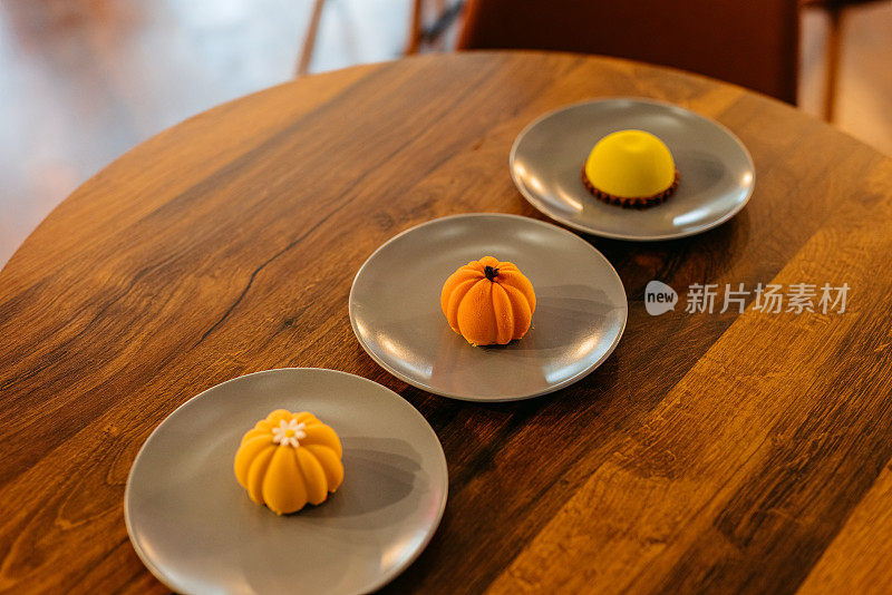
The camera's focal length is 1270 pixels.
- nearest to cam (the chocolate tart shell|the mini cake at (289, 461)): The mini cake
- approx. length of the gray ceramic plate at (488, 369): 207 mm
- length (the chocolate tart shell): 68 mm
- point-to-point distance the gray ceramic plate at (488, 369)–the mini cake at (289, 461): 174 mm
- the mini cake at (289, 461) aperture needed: 69 mm
